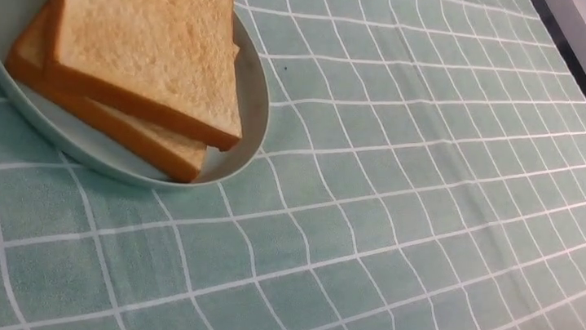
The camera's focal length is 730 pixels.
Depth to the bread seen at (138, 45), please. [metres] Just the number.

0.39

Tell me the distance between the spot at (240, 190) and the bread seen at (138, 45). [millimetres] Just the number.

104

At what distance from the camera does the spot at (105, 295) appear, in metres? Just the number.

0.34

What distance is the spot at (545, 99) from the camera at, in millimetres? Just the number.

836

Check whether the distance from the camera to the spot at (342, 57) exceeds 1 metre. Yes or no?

no

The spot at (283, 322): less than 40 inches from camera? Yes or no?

yes

